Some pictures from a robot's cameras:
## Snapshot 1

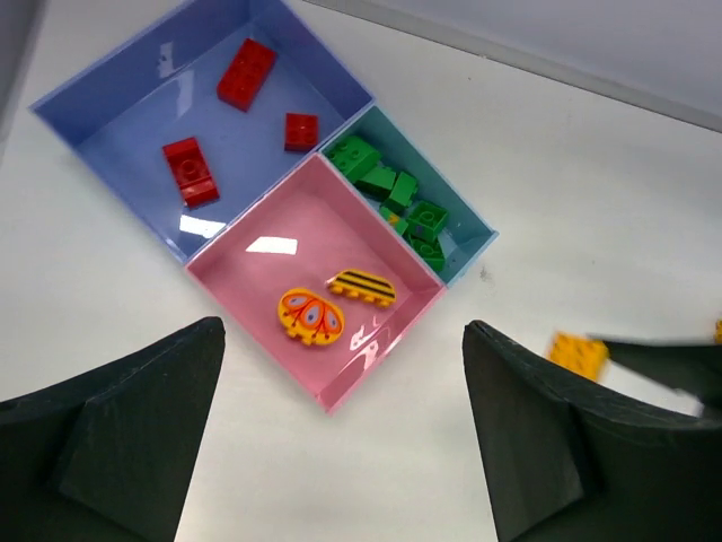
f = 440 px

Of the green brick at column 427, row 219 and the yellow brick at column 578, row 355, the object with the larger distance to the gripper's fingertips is the green brick.
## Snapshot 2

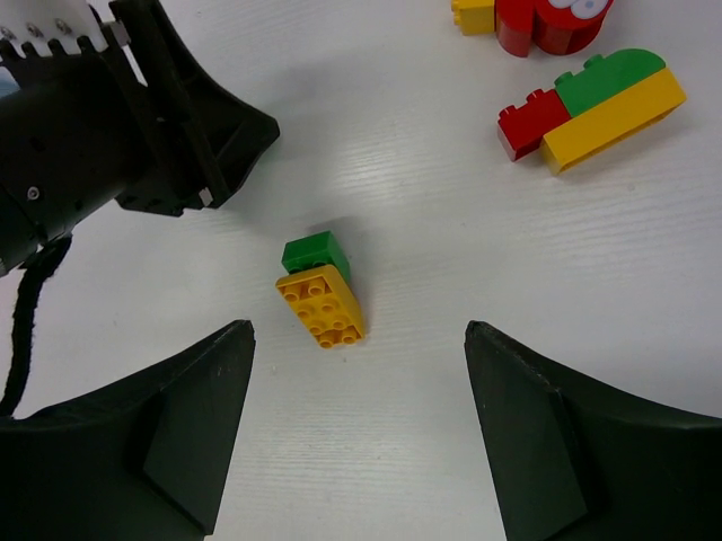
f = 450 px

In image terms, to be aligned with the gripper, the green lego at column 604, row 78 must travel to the left.
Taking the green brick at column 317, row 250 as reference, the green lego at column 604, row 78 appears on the right side in the photo.
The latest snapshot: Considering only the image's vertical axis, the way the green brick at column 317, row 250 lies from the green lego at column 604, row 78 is down.
